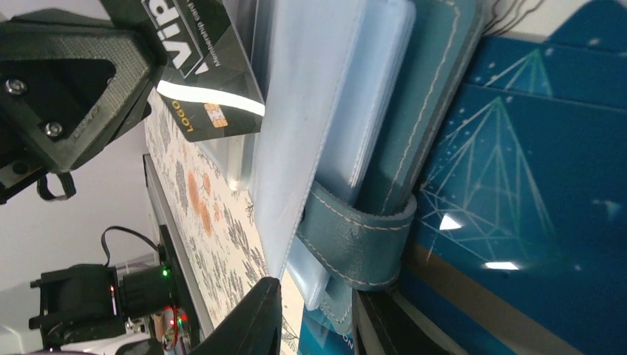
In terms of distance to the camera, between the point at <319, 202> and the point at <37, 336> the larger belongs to the point at <37, 336>.
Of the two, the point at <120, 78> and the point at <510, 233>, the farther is the point at <120, 78>.
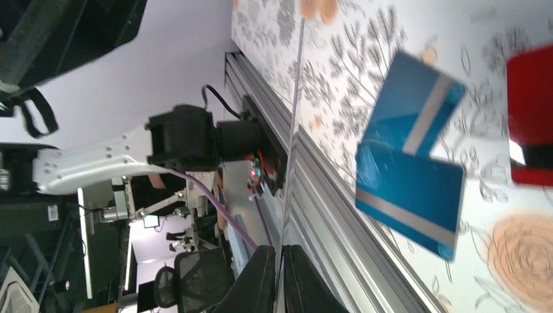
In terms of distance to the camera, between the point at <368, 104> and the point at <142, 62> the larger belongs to the point at <142, 62>.
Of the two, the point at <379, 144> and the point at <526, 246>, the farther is the point at <379, 144>.
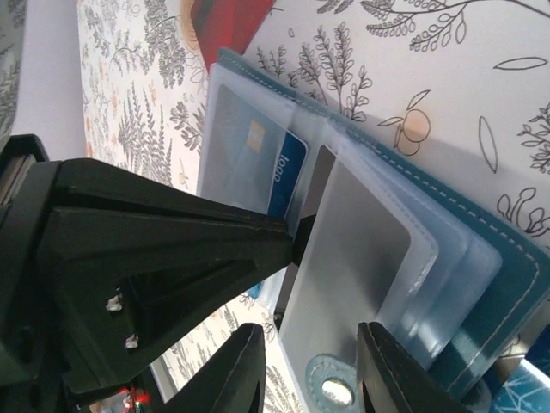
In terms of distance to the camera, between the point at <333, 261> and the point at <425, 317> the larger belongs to the point at <333, 261>.
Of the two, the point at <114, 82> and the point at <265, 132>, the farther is the point at <114, 82>.
